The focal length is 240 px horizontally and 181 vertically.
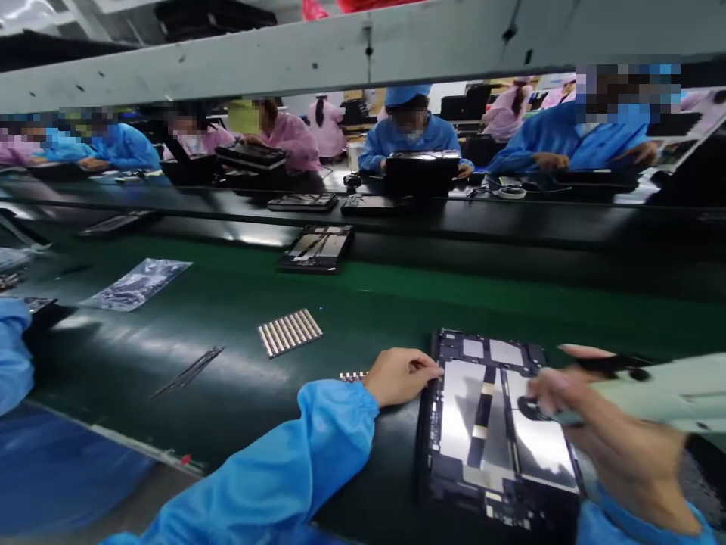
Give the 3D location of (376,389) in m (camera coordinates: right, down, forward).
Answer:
(0.014, 0.177, 0.269)

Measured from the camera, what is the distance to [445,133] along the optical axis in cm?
103.2

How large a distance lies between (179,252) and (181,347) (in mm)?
391

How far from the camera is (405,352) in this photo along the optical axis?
31.7 cm

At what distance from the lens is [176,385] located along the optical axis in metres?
0.369

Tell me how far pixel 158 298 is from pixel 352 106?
3956 millimetres

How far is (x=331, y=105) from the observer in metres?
2.939

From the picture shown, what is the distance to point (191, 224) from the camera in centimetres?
84.4

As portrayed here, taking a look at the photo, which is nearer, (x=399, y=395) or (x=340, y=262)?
(x=399, y=395)

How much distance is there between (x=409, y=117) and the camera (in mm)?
879

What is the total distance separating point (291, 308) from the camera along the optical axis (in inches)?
18.68

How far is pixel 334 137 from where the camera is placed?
10.819 ft

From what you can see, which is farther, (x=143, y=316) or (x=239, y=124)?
(x=239, y=124)

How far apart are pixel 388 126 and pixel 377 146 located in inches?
4.40

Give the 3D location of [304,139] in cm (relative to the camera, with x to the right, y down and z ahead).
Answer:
(-27.5, -82.7, 108.6)

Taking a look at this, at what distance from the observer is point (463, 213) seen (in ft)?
2.927

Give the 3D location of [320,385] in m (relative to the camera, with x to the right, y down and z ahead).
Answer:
(-0.051, 0.178, 0.281)

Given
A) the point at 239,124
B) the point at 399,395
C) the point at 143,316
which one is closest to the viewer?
the point at 399,395

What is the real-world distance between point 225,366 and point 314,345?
150mm

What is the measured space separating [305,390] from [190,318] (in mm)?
341

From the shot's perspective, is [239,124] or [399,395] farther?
[239,124]

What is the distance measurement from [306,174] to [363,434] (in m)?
1.329

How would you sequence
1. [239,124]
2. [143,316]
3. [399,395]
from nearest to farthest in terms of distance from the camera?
[399,395] < [143,316] < [239,124]
